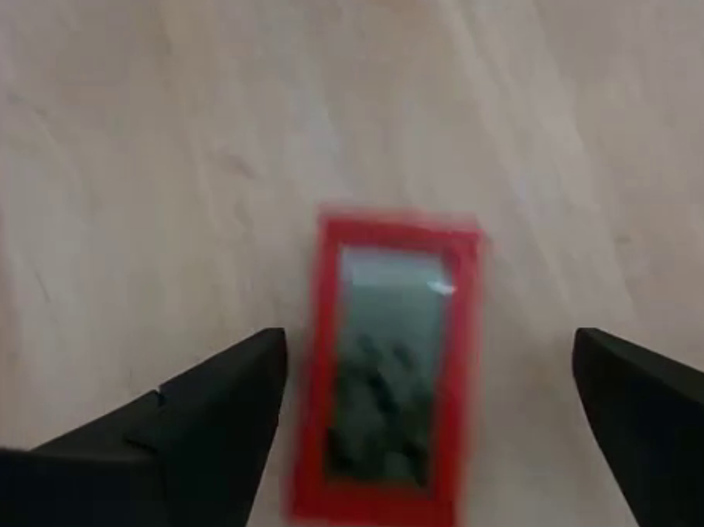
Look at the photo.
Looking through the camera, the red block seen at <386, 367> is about 11.0cm away.
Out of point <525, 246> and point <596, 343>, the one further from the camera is point <525, 246>.
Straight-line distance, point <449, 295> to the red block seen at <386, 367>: 2.1cm.
